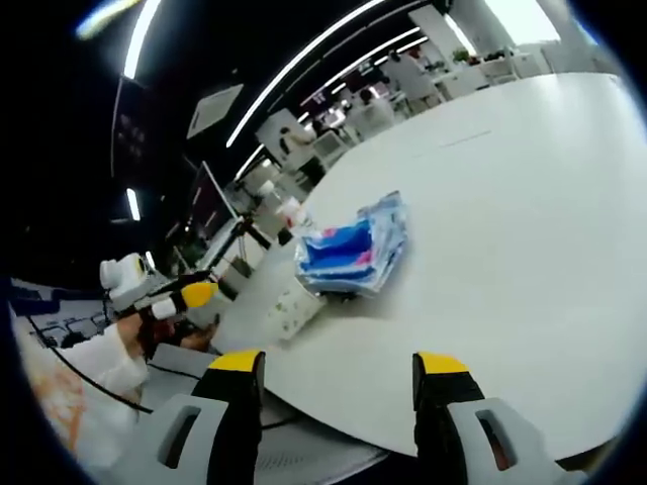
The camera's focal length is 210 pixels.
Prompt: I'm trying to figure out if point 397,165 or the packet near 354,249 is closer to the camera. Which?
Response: the packet near 354,249

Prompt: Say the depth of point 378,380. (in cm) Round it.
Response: approximately 17 centimeters

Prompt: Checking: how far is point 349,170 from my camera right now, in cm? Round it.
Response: approximately 81 centimeters

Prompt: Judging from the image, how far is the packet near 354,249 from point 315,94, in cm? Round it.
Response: approximately 381 centimeters

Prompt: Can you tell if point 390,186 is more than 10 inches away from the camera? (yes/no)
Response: yes

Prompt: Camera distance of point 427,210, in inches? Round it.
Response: approximately 12 inches

